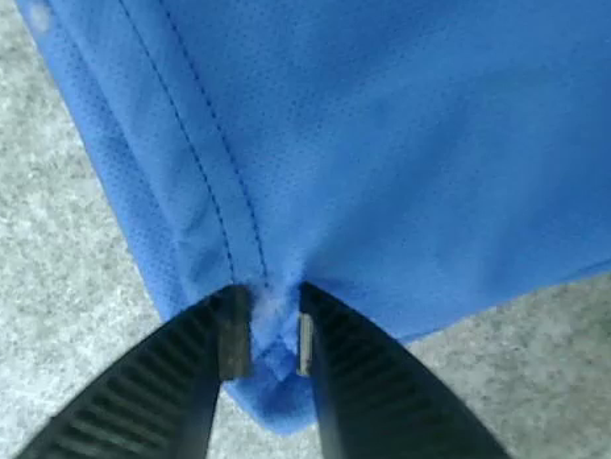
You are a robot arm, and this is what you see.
- What's the camera depth reading for the spot at pixel (412, 203)?
- 0.121 meters
- Is the spot at pixel (371, 25) at less than 0.04 meters from the camera?
- no
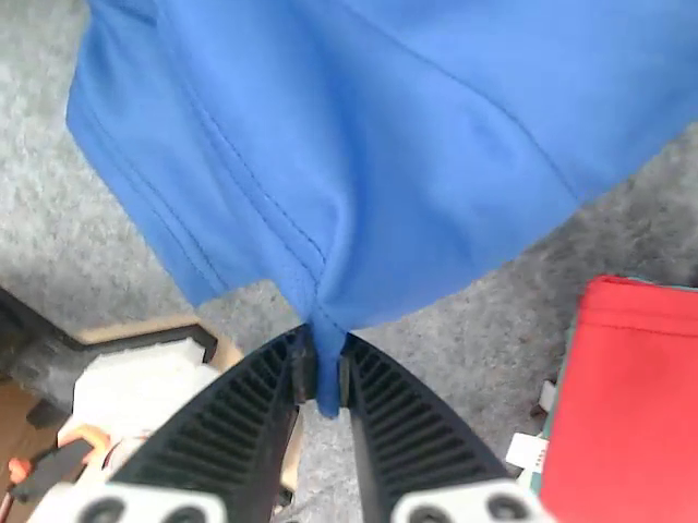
- What's the camera depth reading for the spot at pixel (610, 193)?
- 0.199 meters
- Is the spot at pixel (308, 436) at less than 0.6 meters from the camera?
- yes
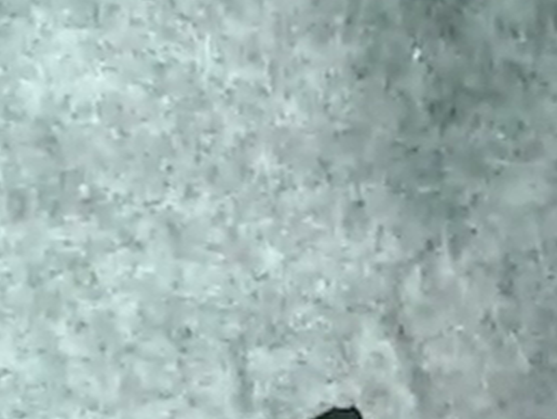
- What's the camera depth reading for the spot at pixel (493, 16)?
- 0.124 meters
- Is the spot at pixel (275, 392) at less than 0.07 meters from the camera?
- no
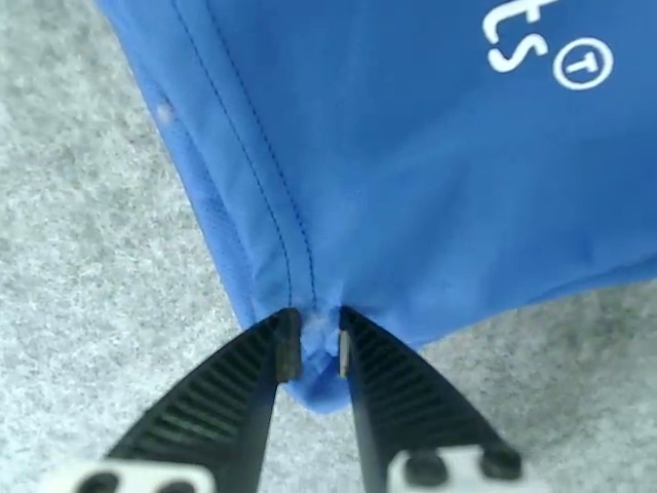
- What's the camera depth reading for the spot at pixel (223, 202)?
- 0.117 meters
- Is the spot at pixel (264, 331) at less than 0.2 meters from the camera?
- yes
